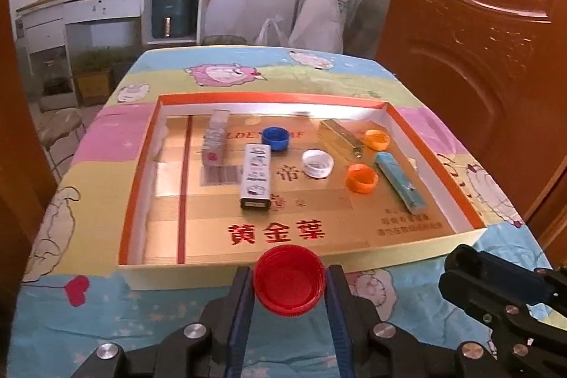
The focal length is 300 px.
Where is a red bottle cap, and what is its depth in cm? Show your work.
Location: (289, 275)
Endpoints: (289, 244), (289, 316)
Span in the image = 316 - 244 = 72 px
Actual span: about 3.0 cm
Distance from the camera = focal length * actual span / span in the image = 300 * 3.0 / 72 = 12.5 cm
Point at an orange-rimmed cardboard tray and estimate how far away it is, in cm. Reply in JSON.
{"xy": [187, 234], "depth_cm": 21.8}
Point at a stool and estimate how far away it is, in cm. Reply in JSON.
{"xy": [59, 123], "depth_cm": 91.1}
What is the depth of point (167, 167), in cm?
26.6
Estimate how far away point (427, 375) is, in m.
0.06
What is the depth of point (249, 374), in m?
0.15
